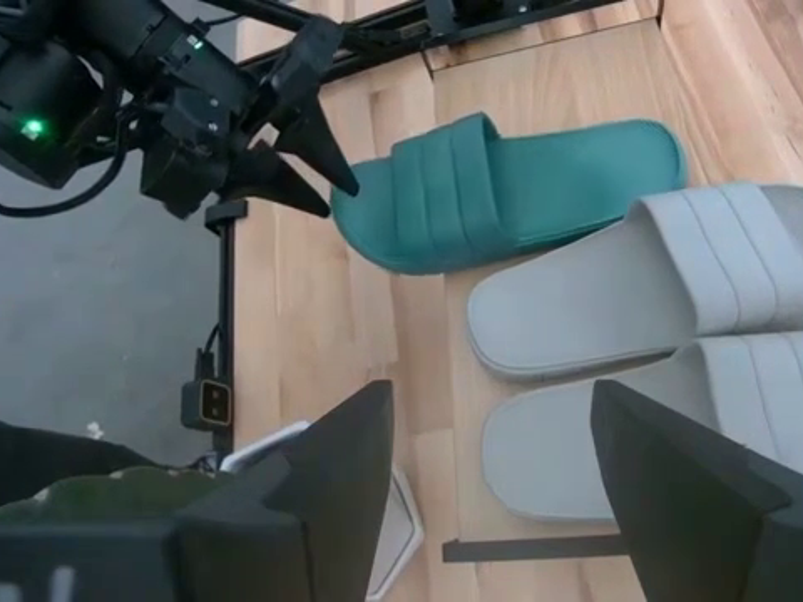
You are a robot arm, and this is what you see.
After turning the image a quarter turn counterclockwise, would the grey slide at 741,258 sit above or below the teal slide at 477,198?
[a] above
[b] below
[a] above
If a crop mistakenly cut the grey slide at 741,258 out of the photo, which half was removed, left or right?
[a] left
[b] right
[b] right
